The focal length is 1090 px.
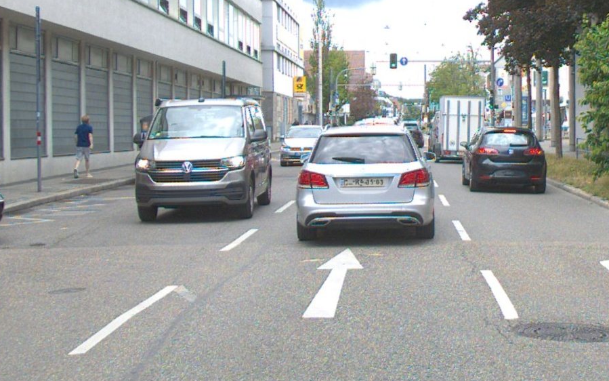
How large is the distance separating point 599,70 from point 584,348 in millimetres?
14601

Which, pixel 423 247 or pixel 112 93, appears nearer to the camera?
pixel 423 247

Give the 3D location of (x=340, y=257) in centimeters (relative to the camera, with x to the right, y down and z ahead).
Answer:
(42, 74, 1265)

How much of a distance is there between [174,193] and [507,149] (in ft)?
28.2

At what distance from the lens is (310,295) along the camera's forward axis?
9883 mm

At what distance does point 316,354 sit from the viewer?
726 centimetres

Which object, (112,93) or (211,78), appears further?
(211,78)

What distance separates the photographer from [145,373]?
7073 millimetres

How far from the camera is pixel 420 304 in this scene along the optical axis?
9125 mm

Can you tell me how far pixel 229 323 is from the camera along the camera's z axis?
8618mm

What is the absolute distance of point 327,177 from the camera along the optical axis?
13.6 meters

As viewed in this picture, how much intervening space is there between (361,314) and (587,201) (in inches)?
548

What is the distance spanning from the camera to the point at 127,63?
4123cm

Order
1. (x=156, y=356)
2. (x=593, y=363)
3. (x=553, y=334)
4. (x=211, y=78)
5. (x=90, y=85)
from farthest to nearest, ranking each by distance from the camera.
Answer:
(x=211, y=78) → (x=90, y=85) → (x=553, y=334) → (x=156, y=356) → (x=593, y=363)

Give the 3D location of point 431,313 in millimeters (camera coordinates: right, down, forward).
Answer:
(1013, 936, 8757)

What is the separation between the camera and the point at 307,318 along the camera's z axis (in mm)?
8694

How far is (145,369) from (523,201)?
1552cm

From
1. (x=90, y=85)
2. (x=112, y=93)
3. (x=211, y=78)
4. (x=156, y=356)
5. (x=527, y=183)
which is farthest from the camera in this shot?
(x=211, y=78)

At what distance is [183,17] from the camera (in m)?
48.0

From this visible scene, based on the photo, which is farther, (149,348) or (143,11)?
(143,11)

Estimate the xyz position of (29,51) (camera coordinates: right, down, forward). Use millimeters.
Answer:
(-7399, -3591, 30412)

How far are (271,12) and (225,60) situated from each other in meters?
22.9

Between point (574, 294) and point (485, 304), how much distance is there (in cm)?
103
